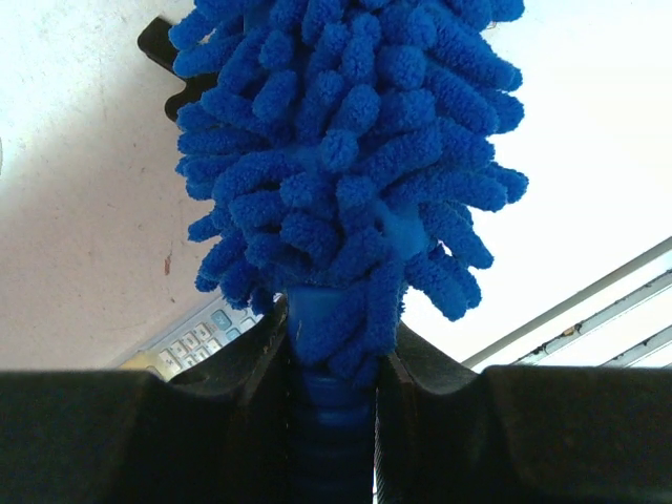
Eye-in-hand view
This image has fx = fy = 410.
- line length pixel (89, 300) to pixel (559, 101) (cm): 29
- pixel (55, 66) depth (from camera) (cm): 22
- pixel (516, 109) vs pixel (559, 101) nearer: pixel (516, 109)
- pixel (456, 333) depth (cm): 24
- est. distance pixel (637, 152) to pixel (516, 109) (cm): 17
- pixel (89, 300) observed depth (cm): 24
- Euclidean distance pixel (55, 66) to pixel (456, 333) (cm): 27
